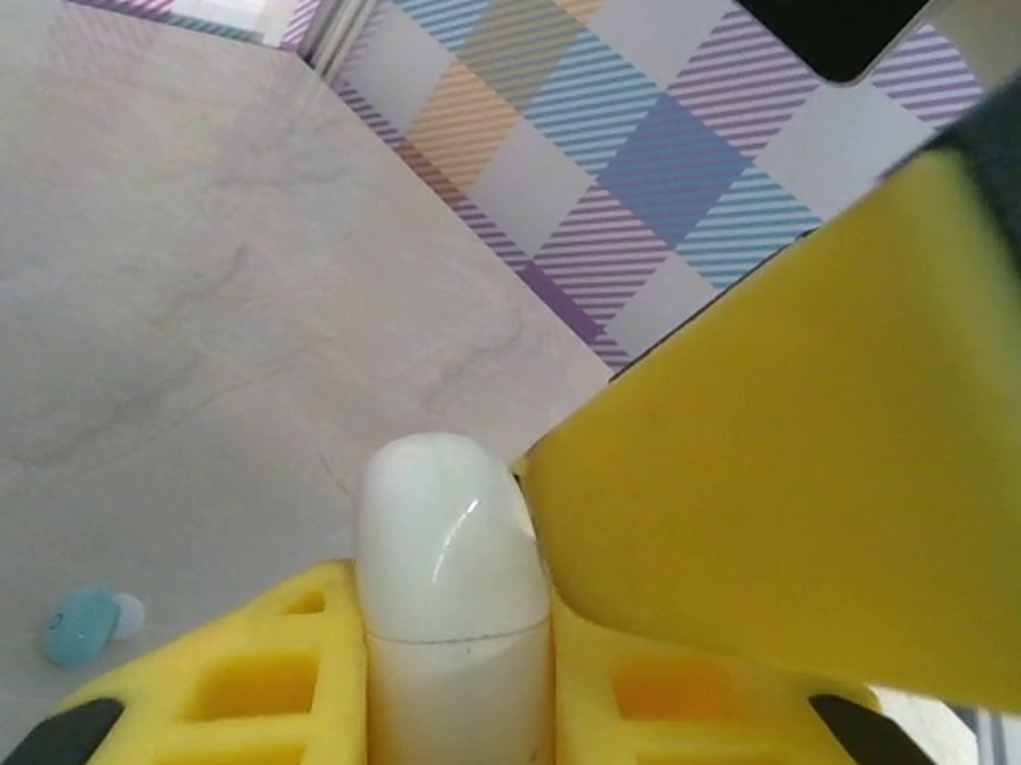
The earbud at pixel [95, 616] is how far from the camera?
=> 20.6 centimeters
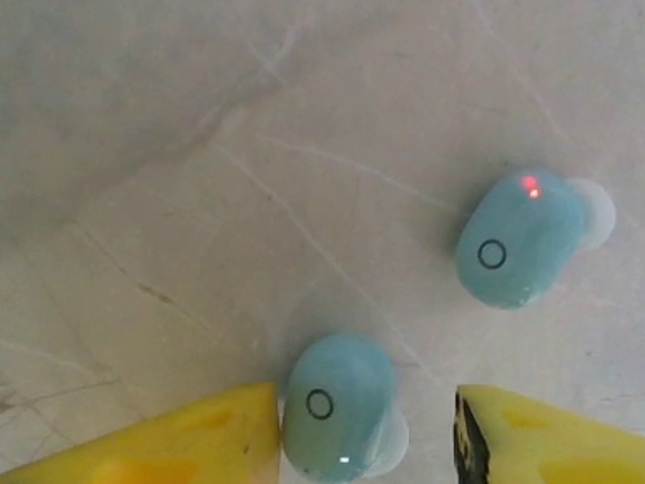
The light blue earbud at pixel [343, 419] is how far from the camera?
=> 8.7 centimeters
